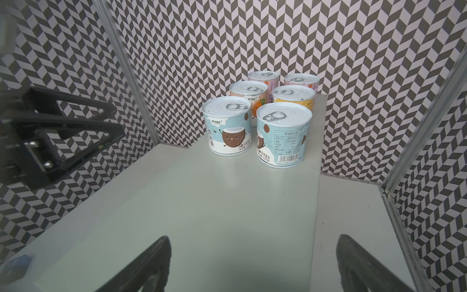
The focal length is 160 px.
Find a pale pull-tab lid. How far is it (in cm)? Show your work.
Location: (276, 116)
Edge pixels: (262, 118), (285, 114)
Span in pixels = √((285 − 262)² + (118 − 114)²) = 23 px
True span ≈ 3.0 cm
Depth = focal length × true span / span in pixels = 160 × 3.0 / 23 = 20.9 cm
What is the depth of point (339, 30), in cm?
47.1
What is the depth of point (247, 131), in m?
0.256
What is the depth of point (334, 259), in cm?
45.8
